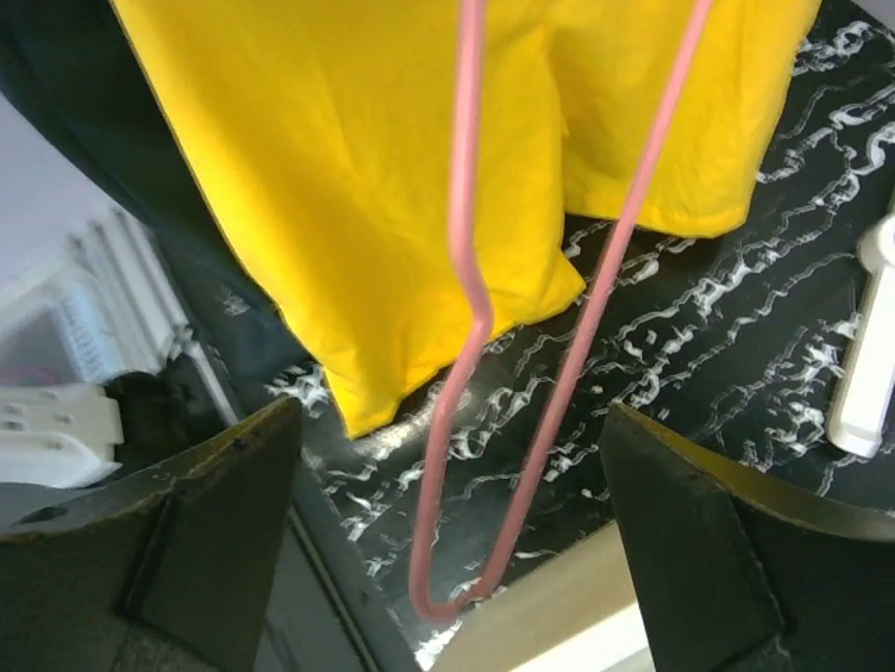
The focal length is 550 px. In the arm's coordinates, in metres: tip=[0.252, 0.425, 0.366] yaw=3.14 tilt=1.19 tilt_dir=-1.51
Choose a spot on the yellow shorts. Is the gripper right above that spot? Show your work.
Yellow shorts: pixel (365, 182)
Spot straight below the gripper: (518, 488)
Error right in the picture ≈ -0.060 m
Error up in the picture ≈ 0.144 m
Picture right, in the arm's axes = (cos(yaw), sin(yaw)) = (cos(3.14), sin(3.14)) = (-1.000, 0.002)
Picture up, in the arm's axes = (-sin(yaw), cos(yaw)) = (-0.002, -1.000)
Move = error right × picture right + error up × picture up = -0.060 × (-1.000, 0.002) + 0.144 × (-0.002, -1.000) = (0.060, -0.144) m
Goal = tip + move = (0.252, 0.425) + (0.060, -0.144) = (0.312, 0.281) m
Distance to move = √(0.060² + (-0.144)²) = 0.156 m
Lined up (within 0.02 m)? 0.156 ≥ 0.02, so no
